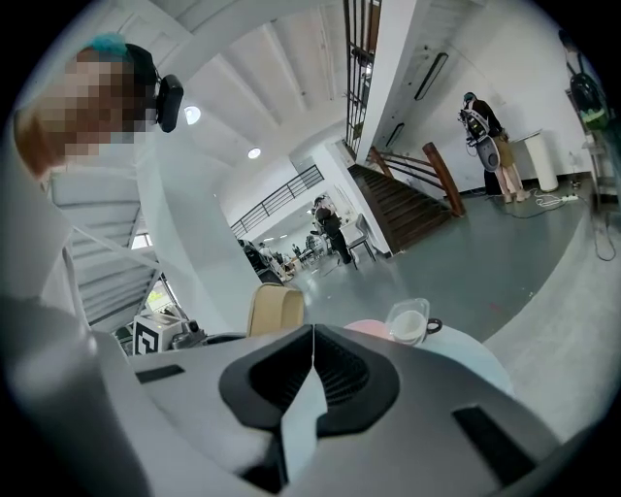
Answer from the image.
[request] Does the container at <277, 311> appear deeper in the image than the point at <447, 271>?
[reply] no
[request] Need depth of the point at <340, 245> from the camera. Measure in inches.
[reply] 114.6 in
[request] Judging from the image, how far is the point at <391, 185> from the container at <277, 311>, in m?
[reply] 3.953 m
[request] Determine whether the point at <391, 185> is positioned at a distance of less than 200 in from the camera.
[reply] yes
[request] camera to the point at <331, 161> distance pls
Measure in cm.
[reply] 210.0 cm
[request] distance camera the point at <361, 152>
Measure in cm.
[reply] 414.3 cm
